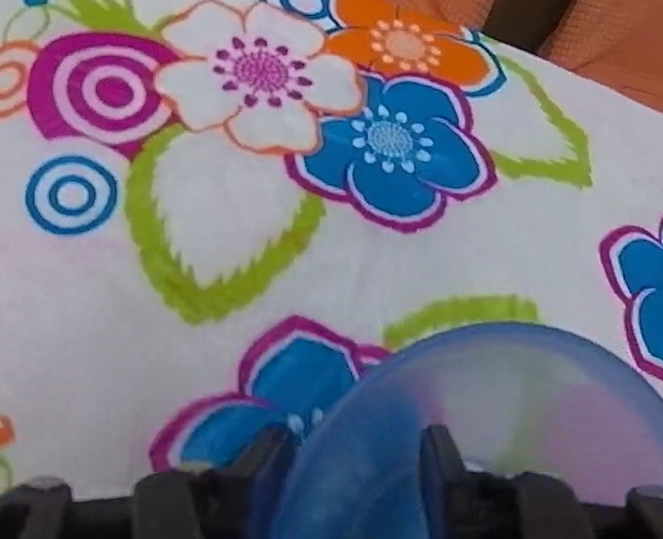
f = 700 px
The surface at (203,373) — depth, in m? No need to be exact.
About 0.18 m.
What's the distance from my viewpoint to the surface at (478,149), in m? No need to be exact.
About 0.25 m.
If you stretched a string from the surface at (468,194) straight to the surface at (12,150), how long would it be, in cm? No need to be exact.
About 15 cm.
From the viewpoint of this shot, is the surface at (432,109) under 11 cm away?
No.
